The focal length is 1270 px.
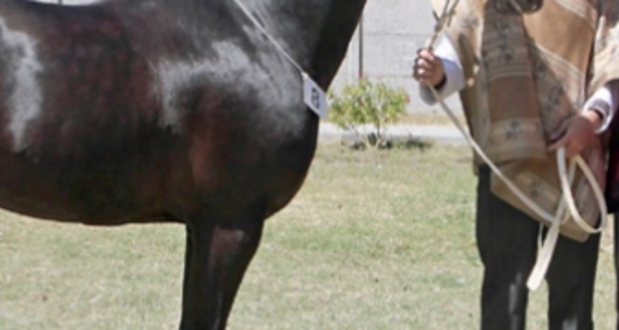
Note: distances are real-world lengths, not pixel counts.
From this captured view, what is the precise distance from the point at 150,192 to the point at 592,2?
1.87m

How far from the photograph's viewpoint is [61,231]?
1002cm

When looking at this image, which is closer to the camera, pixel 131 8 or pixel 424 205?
pixel 131 8

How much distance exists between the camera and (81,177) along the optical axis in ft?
13.9

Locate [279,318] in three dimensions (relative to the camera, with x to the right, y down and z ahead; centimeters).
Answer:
(-18, 89, 739)

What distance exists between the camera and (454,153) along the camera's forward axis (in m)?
16.1

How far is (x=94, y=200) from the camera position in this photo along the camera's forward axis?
4277mm

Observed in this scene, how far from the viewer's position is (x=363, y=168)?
1438 centimetres

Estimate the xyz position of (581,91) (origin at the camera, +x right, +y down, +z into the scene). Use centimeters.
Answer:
(105, -28, 487)

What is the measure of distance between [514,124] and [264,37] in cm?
106

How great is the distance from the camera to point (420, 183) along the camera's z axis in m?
13.2

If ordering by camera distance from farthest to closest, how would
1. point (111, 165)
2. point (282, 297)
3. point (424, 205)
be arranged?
point (424, 205) > point (282, 297) > point (111, 165)

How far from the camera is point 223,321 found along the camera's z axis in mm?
4469

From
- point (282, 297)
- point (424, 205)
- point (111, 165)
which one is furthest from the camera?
point (424, 205)

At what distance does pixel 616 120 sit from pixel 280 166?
1421 millimetres

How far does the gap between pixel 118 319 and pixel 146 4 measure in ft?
10.7

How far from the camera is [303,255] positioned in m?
9.34

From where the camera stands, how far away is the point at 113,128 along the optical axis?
4.20 m

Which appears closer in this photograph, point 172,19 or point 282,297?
point 172,19

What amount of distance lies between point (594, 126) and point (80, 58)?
6.26 ft

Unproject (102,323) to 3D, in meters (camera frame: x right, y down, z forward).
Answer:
(-1.17, 0.90, 7.22)

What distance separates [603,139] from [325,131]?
45.4 ft
